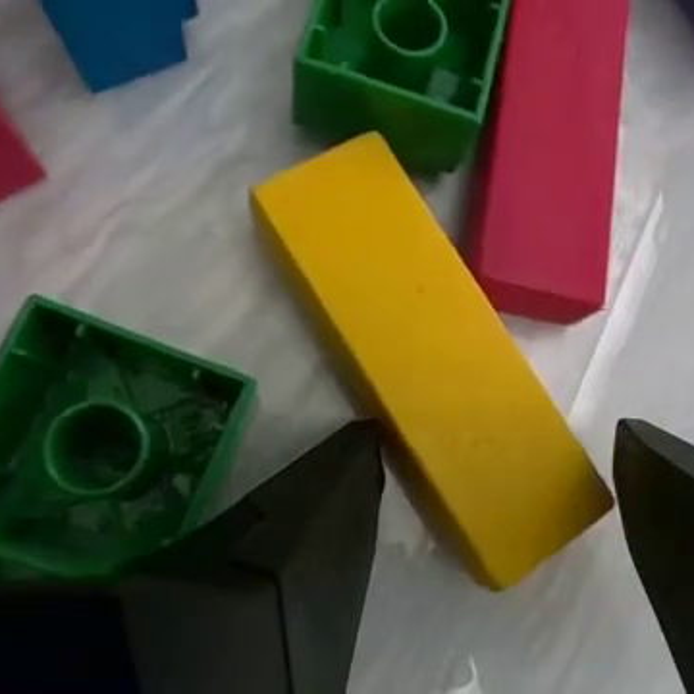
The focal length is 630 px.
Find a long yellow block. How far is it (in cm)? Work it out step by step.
Location: (419, 357)
Edge pixels: (305, 163), (551, 554)
Size in the image = √((551 - 305)² + (554 - 163)²) = 462 px
Physical size ≈ 7.5 cm
Distance from the camera = focal length × physical size / size in the image = 630 × 7.5 / 462 = 10.2 cm
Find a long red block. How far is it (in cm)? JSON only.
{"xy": [554, 157], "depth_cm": 11.7}
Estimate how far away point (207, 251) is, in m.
0.11
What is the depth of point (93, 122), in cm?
11.4
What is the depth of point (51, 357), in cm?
9.2
